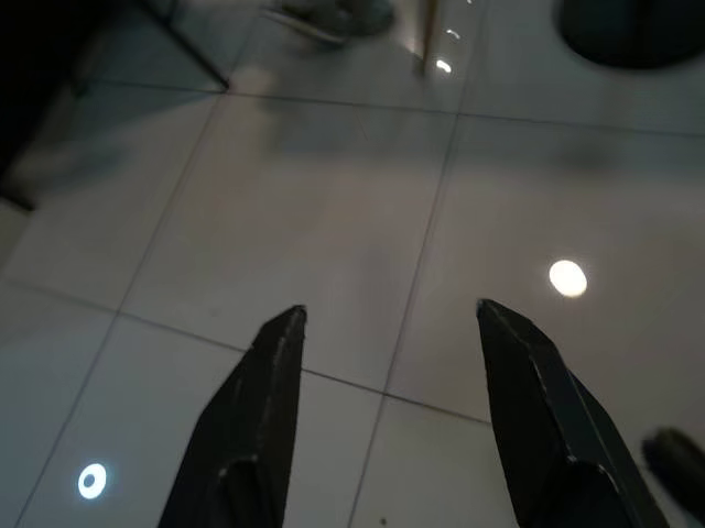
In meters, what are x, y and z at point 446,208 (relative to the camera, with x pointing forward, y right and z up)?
(0.834, 0.163, 0.102)

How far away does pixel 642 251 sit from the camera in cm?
77.9

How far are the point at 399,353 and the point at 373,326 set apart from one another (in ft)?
0.211

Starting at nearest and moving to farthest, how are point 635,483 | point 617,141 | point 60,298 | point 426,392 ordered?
point 635,483, point 426,392, point 617,141, point 60,298

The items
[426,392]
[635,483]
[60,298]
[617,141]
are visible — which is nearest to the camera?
[635,483]

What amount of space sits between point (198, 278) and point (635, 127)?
34.19 inches

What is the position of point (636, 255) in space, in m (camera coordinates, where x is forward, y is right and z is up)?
(0.778, 0.479, 0.014)

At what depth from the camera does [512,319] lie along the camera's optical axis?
0.094 m

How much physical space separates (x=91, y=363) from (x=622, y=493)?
3.258 ft

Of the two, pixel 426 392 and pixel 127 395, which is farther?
pixel 127 395

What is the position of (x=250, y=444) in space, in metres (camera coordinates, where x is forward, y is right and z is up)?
(0.068, -0.016, -0.027)

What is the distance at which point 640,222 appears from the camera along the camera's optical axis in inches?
31.07

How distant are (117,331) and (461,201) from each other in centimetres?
71.1

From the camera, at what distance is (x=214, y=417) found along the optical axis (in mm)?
76

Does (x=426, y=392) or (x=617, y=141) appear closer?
(x=426, y=392)

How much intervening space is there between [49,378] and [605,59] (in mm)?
1236

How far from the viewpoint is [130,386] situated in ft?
2.761

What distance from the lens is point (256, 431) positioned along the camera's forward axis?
7.1cm

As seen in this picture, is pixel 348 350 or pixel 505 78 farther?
pixel 505 78

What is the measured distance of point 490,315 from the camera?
0.101m

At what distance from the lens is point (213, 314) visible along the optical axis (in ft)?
2.778

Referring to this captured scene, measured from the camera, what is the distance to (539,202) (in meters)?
0.811

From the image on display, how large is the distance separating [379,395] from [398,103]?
0.587m
